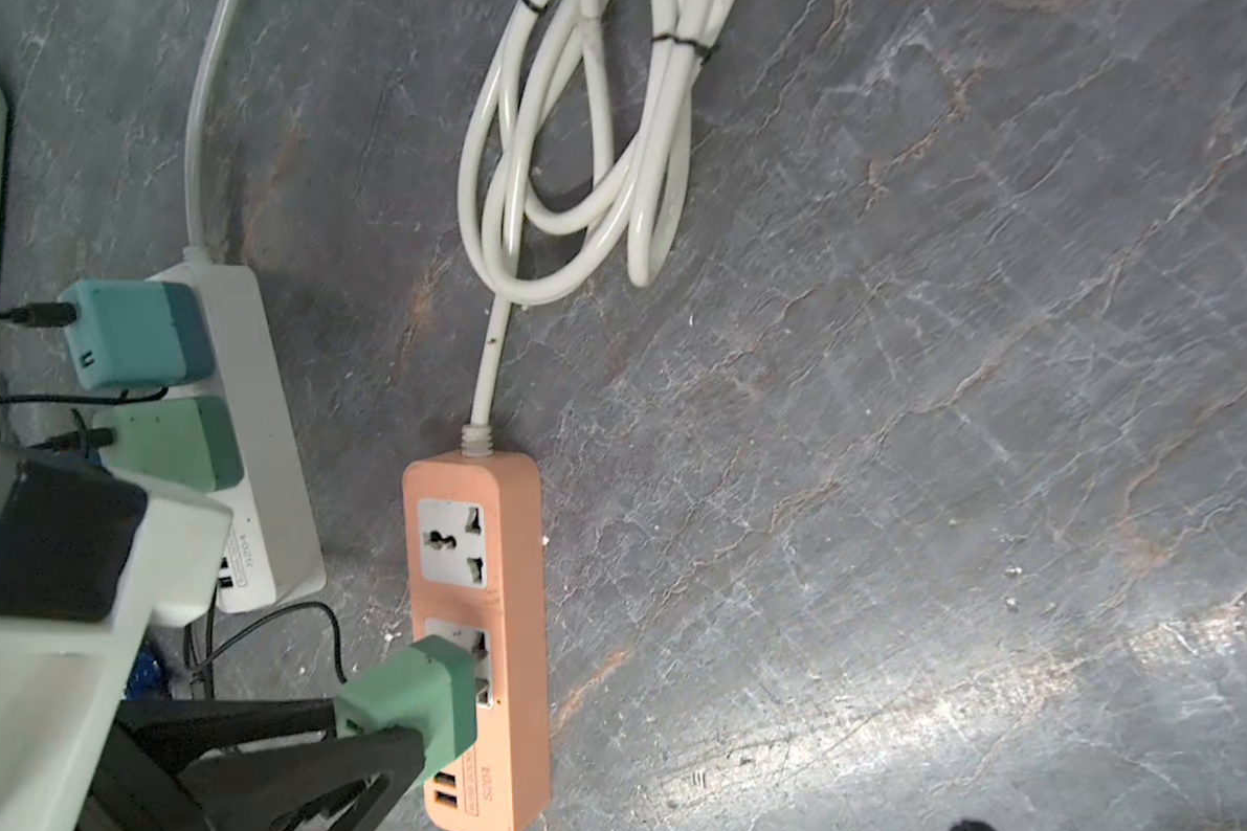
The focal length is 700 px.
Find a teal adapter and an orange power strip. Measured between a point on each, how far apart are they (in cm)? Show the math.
Teal adapter: pixel (141, 331), depth ≈ 30.4 cm
Orange power strip: pixel (469, 497), depth ≈ 28.9 cm
Difference in the image plane ≈ 16.0 cm
Depth difference = 30.4 − 28.9 = 1.5 cm
Distance = √(difference in the image plane² + depth difference²) = √(16.0² + 1.5²) = 16.1 cm
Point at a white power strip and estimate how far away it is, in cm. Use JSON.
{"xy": [273, 566], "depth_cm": 34.4}
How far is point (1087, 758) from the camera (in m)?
0.23
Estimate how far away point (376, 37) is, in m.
0.30
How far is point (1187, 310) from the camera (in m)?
0.20
